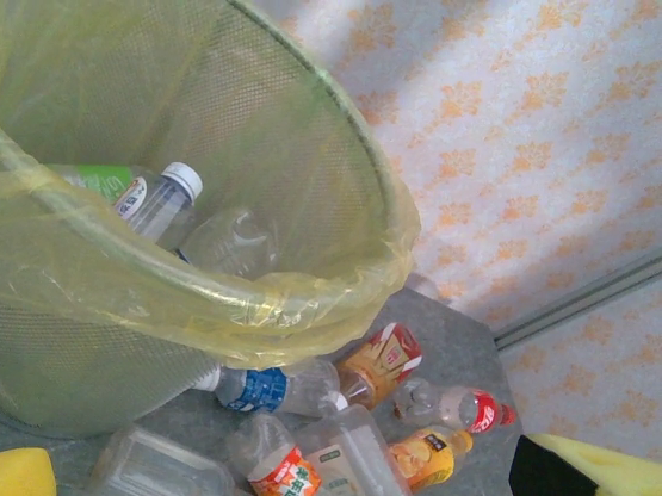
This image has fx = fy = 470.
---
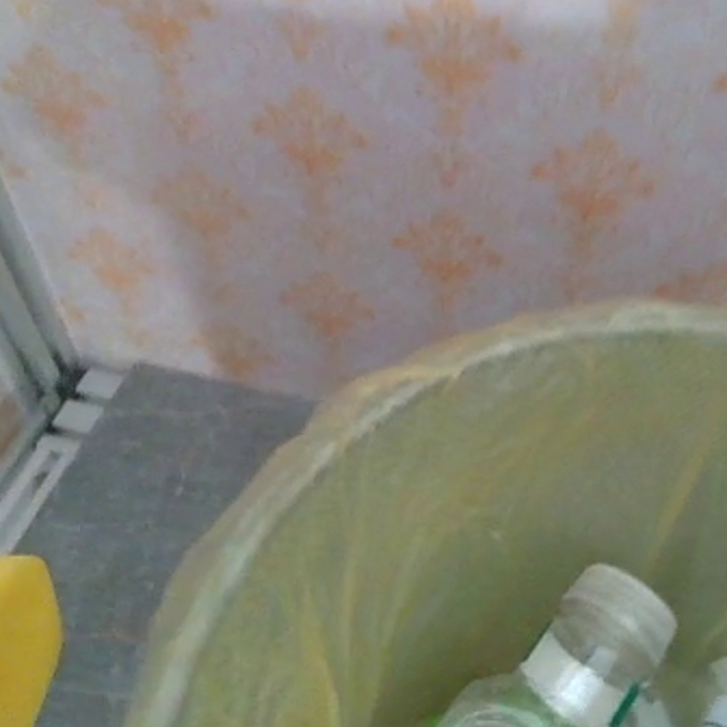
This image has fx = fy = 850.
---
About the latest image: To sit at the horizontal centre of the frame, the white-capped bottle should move left.
